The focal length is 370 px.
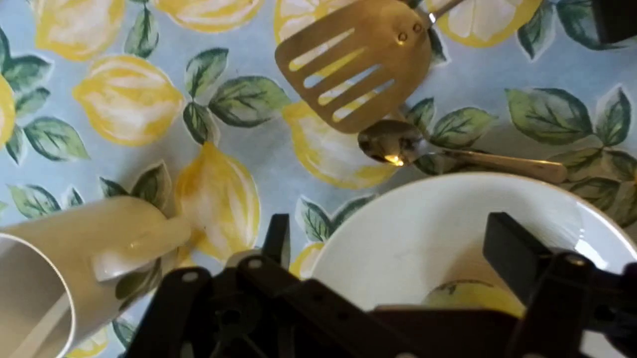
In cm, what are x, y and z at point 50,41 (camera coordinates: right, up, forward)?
(-19.8, 10.3, 26.7)

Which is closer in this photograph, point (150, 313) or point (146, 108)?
point (150, 313)

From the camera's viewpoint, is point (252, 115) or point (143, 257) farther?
point (252, 115)

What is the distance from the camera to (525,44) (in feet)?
0.713

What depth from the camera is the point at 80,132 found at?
0.901 feet

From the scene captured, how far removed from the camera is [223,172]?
10.29 inches

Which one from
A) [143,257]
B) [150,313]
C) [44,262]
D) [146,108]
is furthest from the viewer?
[146,108]

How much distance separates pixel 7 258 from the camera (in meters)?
0.206

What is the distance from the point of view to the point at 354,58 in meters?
0.215

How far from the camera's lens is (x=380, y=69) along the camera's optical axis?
0.218 m

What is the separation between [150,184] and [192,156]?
41 mm

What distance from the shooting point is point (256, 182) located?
25.9cm

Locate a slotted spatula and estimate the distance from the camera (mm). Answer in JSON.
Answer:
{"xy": [358, 65], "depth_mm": 216}

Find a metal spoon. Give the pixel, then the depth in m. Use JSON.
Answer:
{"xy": [398, 141], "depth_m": 0.221}

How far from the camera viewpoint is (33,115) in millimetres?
279

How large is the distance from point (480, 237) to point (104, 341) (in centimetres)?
31.3

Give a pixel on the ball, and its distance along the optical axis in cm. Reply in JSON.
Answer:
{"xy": [476, 294], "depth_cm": 20.4}

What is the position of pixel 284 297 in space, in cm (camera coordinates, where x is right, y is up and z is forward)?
(-0.9, -2.9, 9.2)

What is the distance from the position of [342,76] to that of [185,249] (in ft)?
0.570

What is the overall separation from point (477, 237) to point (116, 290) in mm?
220
